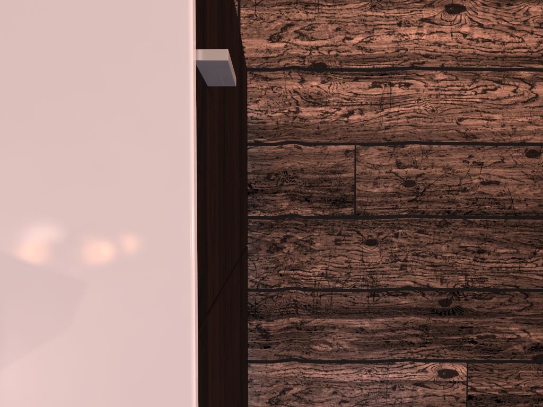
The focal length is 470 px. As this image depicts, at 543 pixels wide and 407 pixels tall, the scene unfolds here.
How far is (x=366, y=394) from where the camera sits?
127 cm

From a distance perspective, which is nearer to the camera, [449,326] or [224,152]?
[224,152]

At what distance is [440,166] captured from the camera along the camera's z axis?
123 cm

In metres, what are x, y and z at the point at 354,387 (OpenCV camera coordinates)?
(0.22, 0.45, 1.27)

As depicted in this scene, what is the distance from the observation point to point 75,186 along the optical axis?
11.6 inches

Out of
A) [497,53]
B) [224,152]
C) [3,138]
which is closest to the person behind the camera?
[3,138]

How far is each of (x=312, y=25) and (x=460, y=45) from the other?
389mm

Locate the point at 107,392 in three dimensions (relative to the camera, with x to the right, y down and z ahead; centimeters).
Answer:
(-11, 11, 30)

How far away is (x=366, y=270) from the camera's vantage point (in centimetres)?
124

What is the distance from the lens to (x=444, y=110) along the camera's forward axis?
1225 mm

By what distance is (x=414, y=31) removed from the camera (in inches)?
48.3

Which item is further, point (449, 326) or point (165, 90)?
point (449, 326)

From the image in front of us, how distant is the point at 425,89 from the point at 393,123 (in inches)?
4.8

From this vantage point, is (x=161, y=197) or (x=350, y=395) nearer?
(x=161, y=197)

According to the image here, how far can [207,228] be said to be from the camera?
0.38 m

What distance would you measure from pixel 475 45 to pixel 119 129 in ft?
3.92

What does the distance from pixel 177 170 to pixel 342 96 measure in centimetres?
101

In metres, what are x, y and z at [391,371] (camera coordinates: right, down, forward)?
(0.32, 0.40, 1.26)

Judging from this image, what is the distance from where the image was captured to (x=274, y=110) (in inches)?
48.3

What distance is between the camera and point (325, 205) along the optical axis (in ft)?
4.04

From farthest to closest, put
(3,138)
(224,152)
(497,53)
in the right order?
(497,53), (224,152), (3,138)

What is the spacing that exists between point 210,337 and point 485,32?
3.90ft

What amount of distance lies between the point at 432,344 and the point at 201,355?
1.05 m
